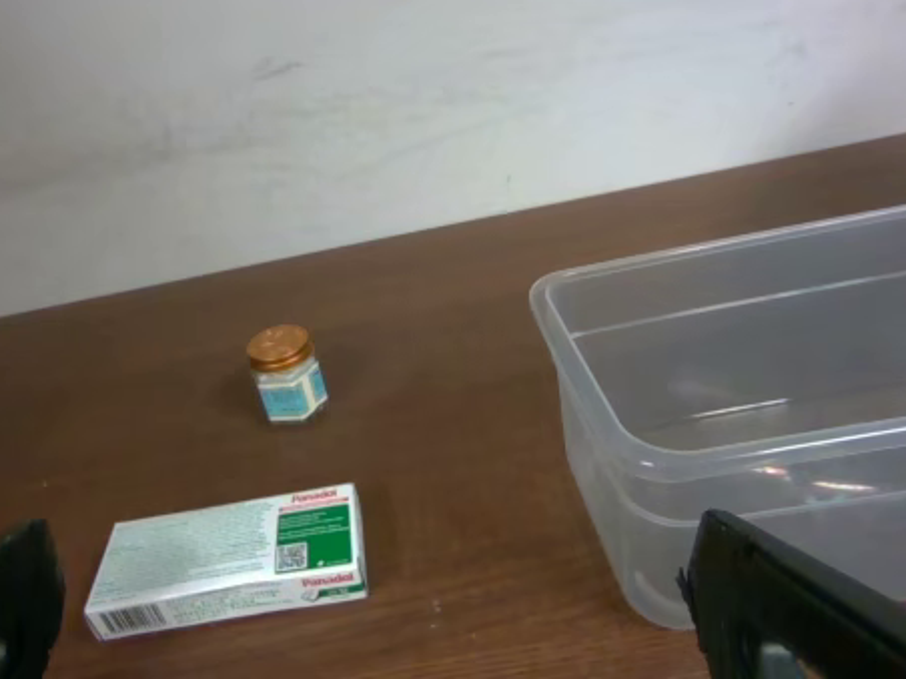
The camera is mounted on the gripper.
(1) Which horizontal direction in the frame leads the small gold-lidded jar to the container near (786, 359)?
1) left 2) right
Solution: 2)
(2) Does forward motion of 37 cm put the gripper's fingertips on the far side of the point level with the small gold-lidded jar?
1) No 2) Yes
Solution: 2)
